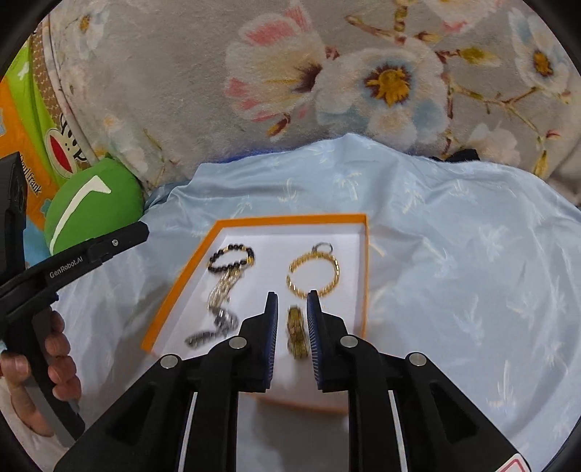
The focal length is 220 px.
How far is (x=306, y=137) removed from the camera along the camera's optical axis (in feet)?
1.169

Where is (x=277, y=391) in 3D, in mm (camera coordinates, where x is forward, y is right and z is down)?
(157, -12, 122)

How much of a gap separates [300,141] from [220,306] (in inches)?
11.66

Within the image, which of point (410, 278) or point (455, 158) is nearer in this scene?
point (410, 278)

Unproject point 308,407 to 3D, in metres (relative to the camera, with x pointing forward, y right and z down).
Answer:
(0.142, 0.013, 0.128)

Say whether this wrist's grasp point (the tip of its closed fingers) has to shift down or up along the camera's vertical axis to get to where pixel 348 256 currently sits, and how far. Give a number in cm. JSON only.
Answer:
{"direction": "up", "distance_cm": 2.3}

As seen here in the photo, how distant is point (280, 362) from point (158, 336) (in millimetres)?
138

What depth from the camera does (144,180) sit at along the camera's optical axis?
501 mm

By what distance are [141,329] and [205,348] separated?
11.2cm

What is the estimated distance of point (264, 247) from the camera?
29.1 centimetres

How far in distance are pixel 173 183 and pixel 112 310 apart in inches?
13.54

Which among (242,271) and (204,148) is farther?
(204,148)

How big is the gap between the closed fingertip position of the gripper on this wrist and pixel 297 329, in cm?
6.8

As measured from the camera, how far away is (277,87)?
28.5 centimetres

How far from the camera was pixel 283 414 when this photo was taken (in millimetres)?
141

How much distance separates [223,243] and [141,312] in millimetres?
159

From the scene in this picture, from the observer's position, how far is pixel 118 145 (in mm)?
399

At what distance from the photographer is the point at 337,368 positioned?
0.228 ft

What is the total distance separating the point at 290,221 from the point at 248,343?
0.713 ft

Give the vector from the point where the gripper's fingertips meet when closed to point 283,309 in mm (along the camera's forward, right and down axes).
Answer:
(89, -10, 29)

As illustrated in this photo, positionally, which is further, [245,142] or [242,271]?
[245,142]

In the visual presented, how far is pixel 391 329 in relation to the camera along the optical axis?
0.569 ft

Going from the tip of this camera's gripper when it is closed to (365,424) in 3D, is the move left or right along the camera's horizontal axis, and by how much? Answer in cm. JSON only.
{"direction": "right", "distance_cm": 1.8}

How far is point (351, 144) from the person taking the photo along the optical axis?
307 mm

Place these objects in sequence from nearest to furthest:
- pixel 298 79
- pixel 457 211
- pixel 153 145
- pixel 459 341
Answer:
pixel 459 341 < pixel 457 211 < pixel 298 79 < pixel 153 145

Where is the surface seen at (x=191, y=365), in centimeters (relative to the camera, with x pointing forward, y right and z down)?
(6.6, -3.6, 4.4)

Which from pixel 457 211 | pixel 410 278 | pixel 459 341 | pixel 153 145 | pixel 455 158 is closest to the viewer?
pixel 459 341
